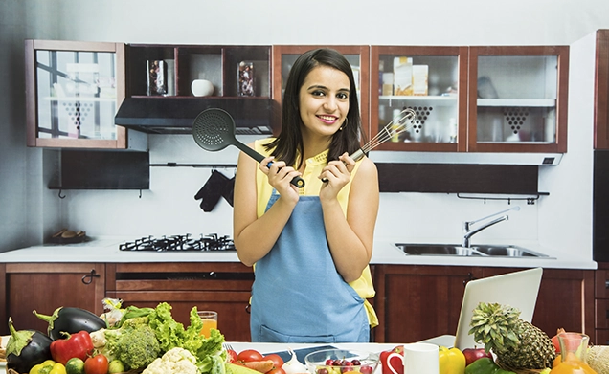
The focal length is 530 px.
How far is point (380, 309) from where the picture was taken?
8.00ft

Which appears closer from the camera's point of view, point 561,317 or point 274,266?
point 274,266

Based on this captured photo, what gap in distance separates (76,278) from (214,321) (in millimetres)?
1424

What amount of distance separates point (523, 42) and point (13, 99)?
2.54 metres

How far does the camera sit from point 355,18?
2.62 meters

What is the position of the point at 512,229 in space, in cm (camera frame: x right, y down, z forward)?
(111, 22, 280)

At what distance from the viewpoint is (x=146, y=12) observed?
2.66 m

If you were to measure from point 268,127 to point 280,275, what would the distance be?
1257mm

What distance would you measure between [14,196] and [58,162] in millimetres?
269

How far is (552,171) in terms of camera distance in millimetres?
2705

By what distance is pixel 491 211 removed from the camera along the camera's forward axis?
9.18ft

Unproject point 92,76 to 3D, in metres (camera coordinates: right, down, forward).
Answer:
(-1.05, -0.55, 2.61)

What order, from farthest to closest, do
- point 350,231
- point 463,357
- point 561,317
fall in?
point 561,317 > point 350,231 > point 463,357

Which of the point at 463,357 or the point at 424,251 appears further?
the point at 424,251

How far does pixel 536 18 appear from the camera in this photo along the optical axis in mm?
2609

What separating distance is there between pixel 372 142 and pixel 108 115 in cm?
133

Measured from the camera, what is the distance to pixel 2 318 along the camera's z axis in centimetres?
245

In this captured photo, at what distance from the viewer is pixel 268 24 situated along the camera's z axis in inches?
104

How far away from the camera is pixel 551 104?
8.46 feet

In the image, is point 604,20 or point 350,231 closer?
point 350,231

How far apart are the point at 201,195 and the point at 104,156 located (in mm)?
547

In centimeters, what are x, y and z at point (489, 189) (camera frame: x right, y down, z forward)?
(97, 2, 278)

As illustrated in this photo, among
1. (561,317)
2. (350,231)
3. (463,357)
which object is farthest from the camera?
(561,317)
